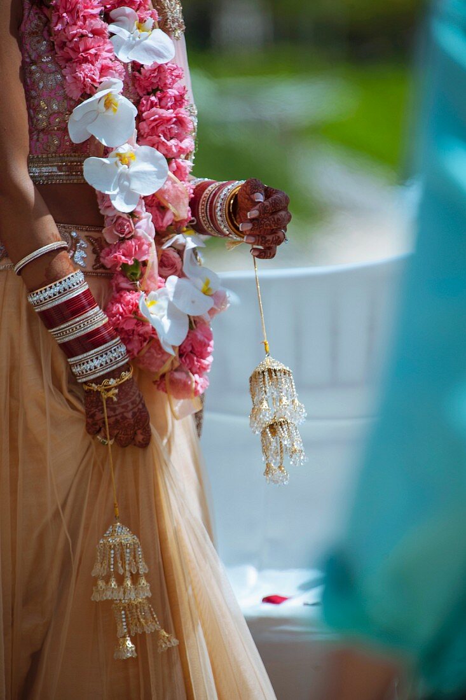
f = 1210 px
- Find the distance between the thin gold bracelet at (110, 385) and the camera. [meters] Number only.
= 1.41
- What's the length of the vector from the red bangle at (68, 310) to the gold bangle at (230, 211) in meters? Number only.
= 0.27
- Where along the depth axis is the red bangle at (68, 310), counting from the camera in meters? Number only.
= 1.38
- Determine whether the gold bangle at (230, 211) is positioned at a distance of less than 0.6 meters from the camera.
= No.
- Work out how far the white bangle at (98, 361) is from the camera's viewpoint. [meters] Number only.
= 1.40
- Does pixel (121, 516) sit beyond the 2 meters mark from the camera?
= No.
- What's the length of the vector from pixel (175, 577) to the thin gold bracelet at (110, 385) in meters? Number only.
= 0.25
